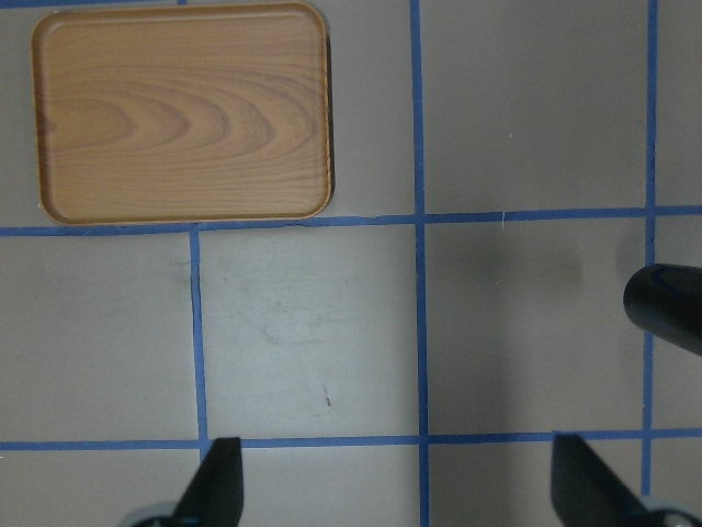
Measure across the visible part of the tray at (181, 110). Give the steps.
True span ≈ 31.2 cm
Edges: (35, 118), (330, 109)
Apparent span = √((330 - 35)² + (118 - 109)²) = 295 px
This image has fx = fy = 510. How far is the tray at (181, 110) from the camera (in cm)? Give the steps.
Depth = focal length × true span / apparent span = 510 × 31.2 / 295 = 53.9 cm
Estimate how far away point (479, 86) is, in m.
0.53
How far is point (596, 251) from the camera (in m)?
0.53
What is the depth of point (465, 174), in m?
0.53
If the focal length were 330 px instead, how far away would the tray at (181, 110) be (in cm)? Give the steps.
Depth = focal length × true span / apparent span = 330 × 31.2 / 295 = 34.9 cm
